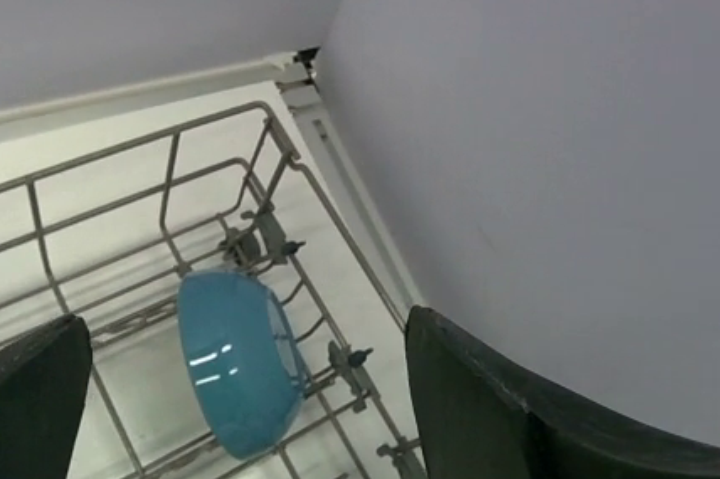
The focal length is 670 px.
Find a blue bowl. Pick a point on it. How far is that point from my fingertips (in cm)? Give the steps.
Where the fingertips would meet: pixel (247, 322), depth: about 14.9 cm
Blue bowl: pixel (234, 370), depth: about 35.1 cm
Ahead = object depth - fingertip depth = 35.1 - 14.9 = 20.2 cm
Right of the fingertips: about -1.4 cm
Down from the fingertips: about 5.1 cm
Distance = sqrt(ahead^2 + right^2 + down^2) = sqrt(20.2^2 + (-1.4)^2 + 5.1^2) = 20.9 cm
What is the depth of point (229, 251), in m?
0.51
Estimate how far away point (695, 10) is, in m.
0.32
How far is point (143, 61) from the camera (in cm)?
56.0
